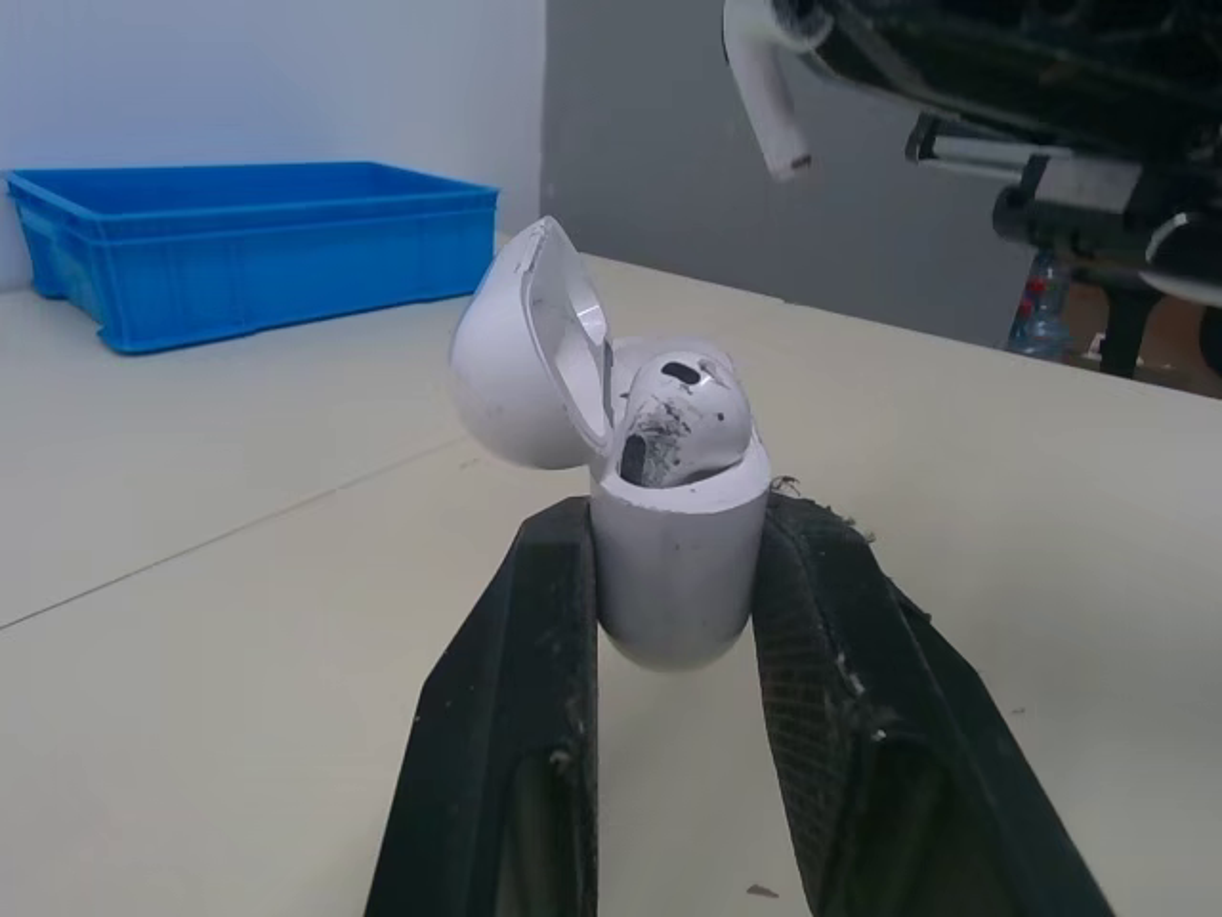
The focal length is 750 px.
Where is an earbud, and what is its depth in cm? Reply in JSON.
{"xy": [684, 425], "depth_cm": 7.6}
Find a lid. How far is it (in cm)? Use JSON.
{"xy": [531, 348], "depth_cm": 7.4}
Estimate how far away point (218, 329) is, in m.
0.468
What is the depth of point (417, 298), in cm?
56.9
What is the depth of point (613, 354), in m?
0.085
